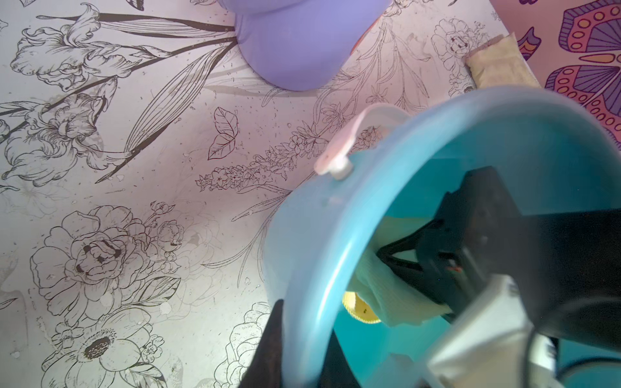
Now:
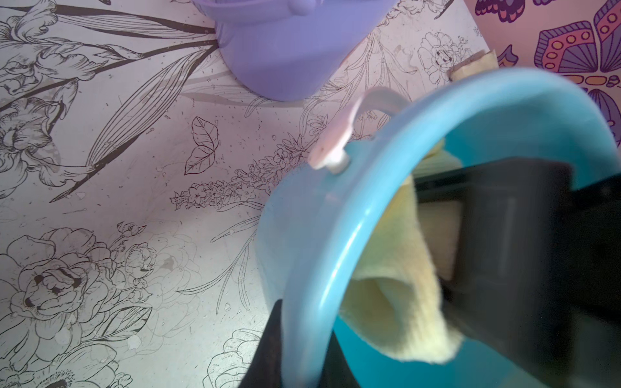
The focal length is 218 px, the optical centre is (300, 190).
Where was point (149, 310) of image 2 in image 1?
[178, 280]
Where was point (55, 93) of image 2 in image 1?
[99, 89]
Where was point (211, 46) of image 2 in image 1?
[230, 42]
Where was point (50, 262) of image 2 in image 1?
[96, 234]
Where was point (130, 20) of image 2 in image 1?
[160, 23]
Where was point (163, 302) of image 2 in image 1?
[190, 273]
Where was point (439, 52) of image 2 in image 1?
[453, 39]
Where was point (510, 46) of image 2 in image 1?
[532, 28]
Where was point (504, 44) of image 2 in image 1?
[525, 26]
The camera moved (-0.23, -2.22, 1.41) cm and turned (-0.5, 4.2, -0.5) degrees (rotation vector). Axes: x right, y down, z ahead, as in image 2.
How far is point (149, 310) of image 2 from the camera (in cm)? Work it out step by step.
Same point in image 1: (178, 280)
Lens distortion: small, but non-square pixels can throw off triangulation
Estimated depth: about 21.7 cm
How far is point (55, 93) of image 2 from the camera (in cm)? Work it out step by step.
Same point in image 1: (99, 89)
Lens distortion: small, but non-square pixels can throw off triangulation
Estimated depth: about 22.0 cm
